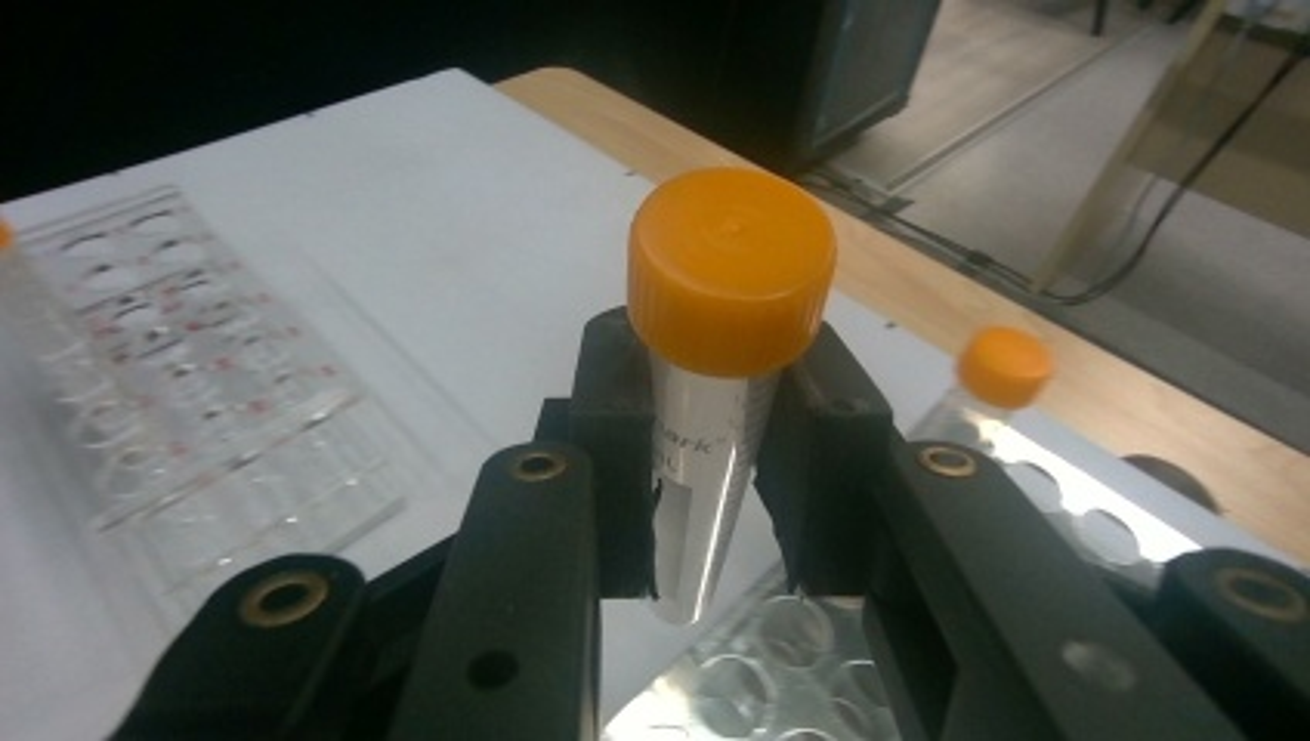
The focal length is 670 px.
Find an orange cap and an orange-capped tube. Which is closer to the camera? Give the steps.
Orange cap: pixel (1008, 365), depth ≈ 16.5 cm
Orange-capped tube: pixel (730, 239), depth ≈ 6.1 cm
Comparison: 6.1 < 16.5
Answer: orange-capped tube
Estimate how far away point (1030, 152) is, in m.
2.025
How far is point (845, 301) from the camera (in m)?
0.377
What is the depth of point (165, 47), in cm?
67.1
